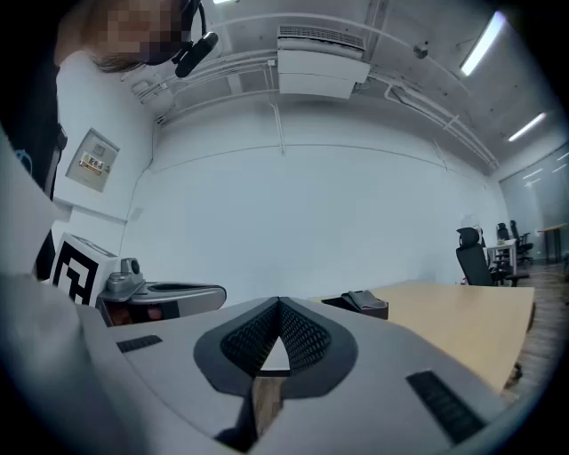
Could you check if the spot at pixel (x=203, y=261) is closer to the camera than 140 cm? yes
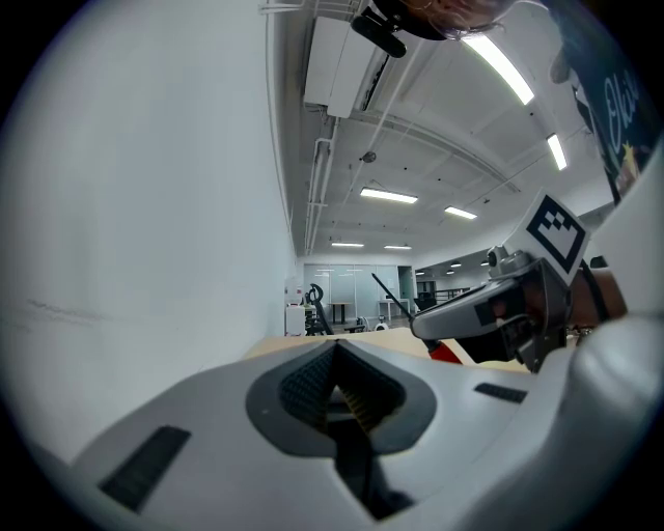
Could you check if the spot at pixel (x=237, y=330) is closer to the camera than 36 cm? no
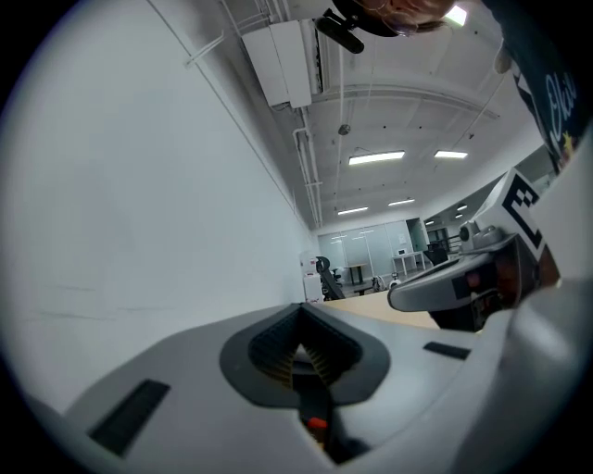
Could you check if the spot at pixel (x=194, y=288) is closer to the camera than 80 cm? yes
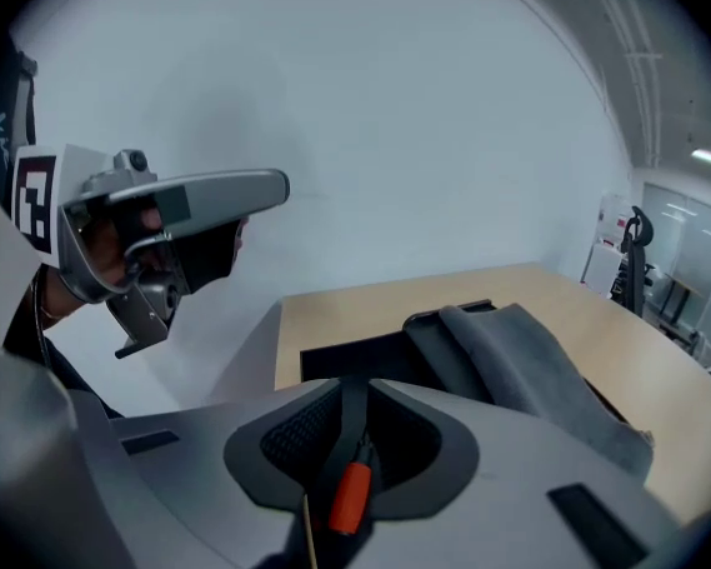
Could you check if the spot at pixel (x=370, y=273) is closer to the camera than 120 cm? yes
